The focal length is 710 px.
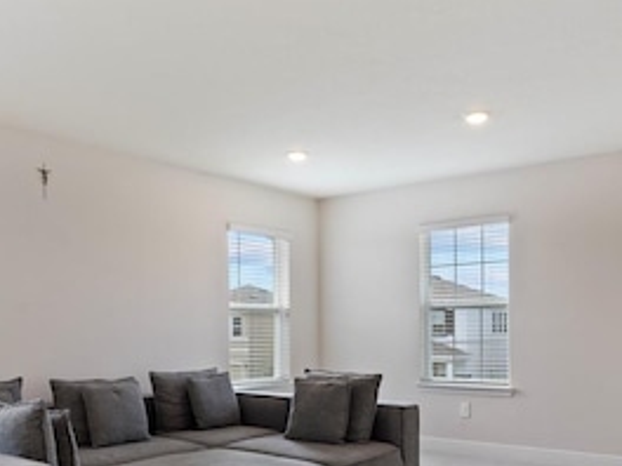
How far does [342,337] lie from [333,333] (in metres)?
0.12

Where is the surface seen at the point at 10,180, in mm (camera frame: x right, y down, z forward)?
(-1933, -323, 4557)

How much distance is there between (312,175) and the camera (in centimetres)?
612

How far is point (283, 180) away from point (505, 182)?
6.11ft

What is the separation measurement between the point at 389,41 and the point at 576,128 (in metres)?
2.05

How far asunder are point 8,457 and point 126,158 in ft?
10.00

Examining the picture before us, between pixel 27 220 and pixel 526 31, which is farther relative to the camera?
pixel 27 220

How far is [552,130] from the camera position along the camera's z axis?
4931 millimetres

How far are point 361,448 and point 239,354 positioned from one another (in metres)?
2.07

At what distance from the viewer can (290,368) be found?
662 cm

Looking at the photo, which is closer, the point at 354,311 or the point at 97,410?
the point at 97,410

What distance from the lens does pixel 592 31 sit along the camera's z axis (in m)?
3.32

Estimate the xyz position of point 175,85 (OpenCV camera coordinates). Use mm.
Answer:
(-730, -764, 3897)

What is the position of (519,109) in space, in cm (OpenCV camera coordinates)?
(124, -71, 445)

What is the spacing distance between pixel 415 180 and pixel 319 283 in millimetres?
1436

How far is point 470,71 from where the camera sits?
3791mm

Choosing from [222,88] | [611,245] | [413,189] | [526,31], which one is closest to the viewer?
[526,31]

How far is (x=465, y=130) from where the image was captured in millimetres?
4895

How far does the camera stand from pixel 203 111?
4.35 metres

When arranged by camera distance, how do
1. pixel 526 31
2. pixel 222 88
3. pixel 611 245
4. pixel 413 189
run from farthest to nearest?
pixel 413 189, pixel 611 245, pixel 222 88, pixel 526 31

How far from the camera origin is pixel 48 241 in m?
4.71

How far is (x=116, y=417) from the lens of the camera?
4.32 m
